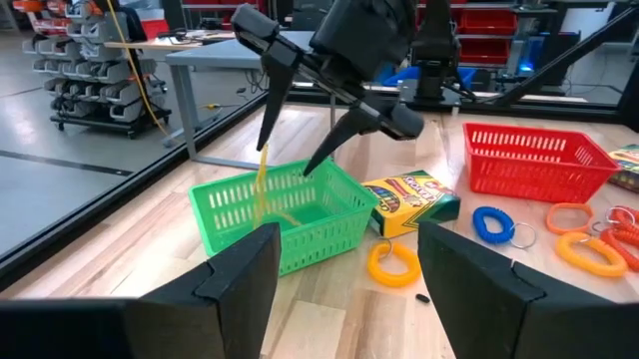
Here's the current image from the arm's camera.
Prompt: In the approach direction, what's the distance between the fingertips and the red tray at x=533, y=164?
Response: 0.251 m from the fingertips.

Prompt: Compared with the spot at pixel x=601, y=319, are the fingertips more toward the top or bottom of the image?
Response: The fingertips are nearer the top of the image than the spot at pixel x=601, y=319.

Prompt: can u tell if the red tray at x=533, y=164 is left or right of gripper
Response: Right!

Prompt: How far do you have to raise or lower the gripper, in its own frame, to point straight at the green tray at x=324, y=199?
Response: In the gripper's frame, the vertical correction needed to align with the green tray at x=324, y=199 is 0.091 m down.

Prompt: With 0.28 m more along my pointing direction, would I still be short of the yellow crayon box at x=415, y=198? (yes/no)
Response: No.

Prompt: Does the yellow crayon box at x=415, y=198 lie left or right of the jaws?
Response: From what I can see, right.

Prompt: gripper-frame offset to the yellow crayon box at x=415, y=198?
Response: It's 0.090 m to the right, 0.080 m down and 0.224 m forward in the gripper's frame.

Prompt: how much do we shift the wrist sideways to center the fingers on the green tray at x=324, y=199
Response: Just about 0.008 m to the left.

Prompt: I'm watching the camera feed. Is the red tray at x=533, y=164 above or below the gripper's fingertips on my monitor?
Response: The red tray at x=533, y=164 appears above the gripper's fingertips in the picture.

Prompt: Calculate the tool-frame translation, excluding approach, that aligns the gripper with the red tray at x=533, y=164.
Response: To center the red tray at x=533, y=164 on the tool axis, the gripper moves 0.227 m to the right and 0.048 m down.

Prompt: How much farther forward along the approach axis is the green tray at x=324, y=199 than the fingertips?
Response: 0.248 m along the approach axis.

